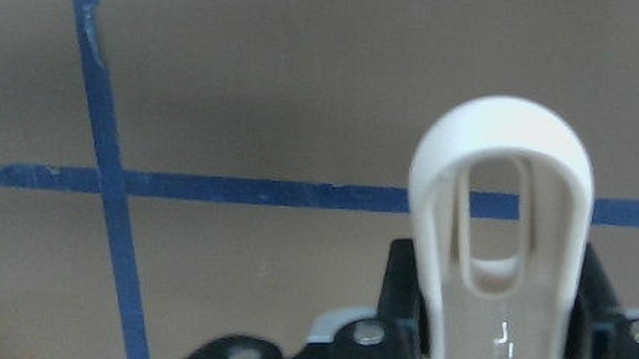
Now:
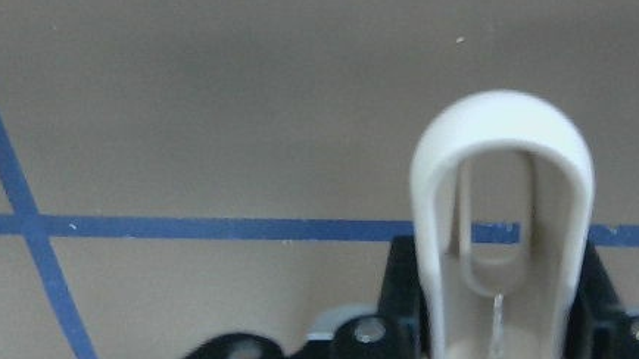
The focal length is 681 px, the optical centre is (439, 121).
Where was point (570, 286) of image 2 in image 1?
moved
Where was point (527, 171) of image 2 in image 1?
moved
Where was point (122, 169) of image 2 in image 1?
out of view
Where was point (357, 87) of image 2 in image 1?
out of view
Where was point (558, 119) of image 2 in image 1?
moved
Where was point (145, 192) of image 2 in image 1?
out of view
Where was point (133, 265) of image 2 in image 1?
out of view
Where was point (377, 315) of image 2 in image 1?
on the gripper
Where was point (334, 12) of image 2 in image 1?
out of view
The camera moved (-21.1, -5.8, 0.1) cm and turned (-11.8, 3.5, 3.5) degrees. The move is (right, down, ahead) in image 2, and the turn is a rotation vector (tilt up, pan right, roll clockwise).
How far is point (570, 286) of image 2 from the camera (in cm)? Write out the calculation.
In image 1: it moved, so can't triangulate
Depth by eye ≈ 13.2 cm
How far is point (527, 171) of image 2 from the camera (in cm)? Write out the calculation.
In image 1: it moved, so can't triangulate
Depth by eye ≈ 14.5 cm
